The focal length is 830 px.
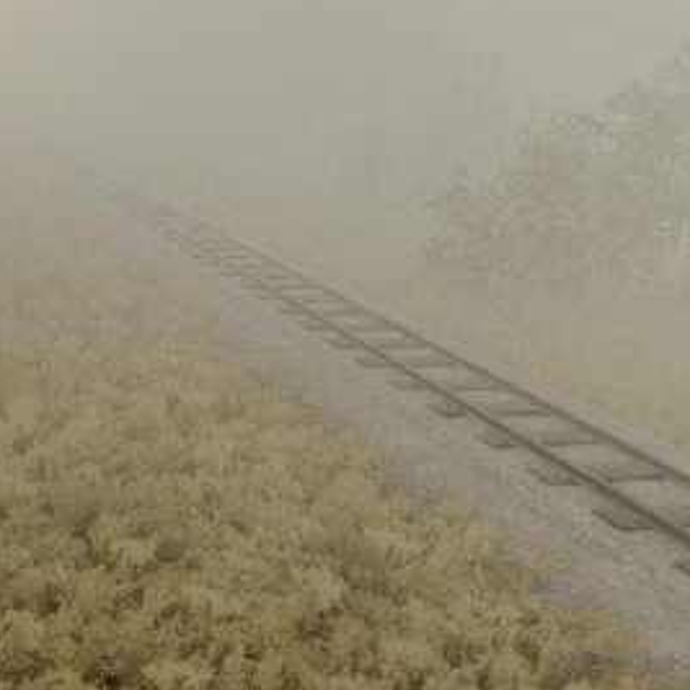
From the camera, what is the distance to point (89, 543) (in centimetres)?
929

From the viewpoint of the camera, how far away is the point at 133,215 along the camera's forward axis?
98.1 feet

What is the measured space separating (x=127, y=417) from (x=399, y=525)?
4.56 m

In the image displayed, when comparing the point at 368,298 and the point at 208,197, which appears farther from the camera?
the point at 208,197

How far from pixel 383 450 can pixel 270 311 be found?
736cm

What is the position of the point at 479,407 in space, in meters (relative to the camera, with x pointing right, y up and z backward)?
(2.01, -1.05, -13.96)

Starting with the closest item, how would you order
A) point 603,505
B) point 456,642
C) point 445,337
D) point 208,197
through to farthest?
1. point 456,642
2. point 603,505
3. point 445,337
4. point 208,197

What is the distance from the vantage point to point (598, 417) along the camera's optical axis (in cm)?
1578

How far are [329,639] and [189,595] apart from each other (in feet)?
4.87

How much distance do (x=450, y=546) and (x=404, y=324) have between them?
401 inches

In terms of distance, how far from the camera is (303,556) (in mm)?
9611

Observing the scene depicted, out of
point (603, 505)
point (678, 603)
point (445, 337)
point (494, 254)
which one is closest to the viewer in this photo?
point (678, 603)

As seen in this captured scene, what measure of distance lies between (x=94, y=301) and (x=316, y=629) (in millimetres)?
11266

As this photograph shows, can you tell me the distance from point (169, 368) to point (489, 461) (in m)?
6.11

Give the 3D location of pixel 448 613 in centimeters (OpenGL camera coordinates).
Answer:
(110, -302, -944)

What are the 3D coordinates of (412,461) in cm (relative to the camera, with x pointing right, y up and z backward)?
(89, -172, -1242)

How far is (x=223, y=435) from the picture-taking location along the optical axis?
12111 millimetres

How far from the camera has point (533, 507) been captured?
11.4 metres

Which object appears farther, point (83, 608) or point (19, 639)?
point (83, 608)

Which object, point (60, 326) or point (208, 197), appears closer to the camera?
point (60, 326)
